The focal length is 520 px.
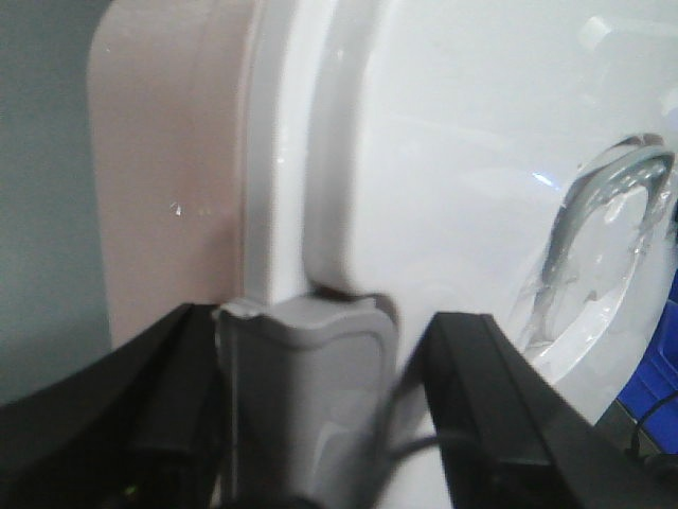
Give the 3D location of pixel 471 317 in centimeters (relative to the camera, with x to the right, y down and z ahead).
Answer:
(3.1, 1.8, 10.9)

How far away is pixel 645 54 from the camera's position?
0.164 meters

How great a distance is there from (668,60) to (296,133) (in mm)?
164

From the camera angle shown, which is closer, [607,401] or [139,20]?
[139,20]

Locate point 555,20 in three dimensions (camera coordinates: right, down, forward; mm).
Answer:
(53, -48, 121)

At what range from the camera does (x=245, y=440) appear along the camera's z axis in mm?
100

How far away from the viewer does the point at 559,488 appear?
63mm

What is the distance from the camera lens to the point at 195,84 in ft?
0.306

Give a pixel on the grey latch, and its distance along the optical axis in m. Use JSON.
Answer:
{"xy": [308, 371], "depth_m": 0.089}

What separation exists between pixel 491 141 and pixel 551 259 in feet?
0.263

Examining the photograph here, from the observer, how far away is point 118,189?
119 mm

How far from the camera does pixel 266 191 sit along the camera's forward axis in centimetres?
8.9

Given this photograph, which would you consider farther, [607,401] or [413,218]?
[607,401]

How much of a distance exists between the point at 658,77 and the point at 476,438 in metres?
0.163

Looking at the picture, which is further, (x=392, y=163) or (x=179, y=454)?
(x=392, y=163)

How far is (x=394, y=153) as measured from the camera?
3.77 inches

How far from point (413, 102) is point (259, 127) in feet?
0.097

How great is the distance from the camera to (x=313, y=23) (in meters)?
0.082
